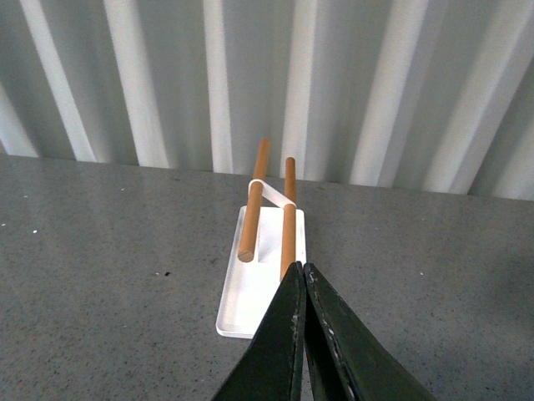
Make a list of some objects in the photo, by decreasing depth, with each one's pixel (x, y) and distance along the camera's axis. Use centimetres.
1. gray curtain: [438, 95], 59.7 cm
2. white plastic tray: [249, 289], 43.1 cm
3. wooden dowel: [289, 236], 35.9 cm
4. wooden dowel: [249, 235], 31.2 cm

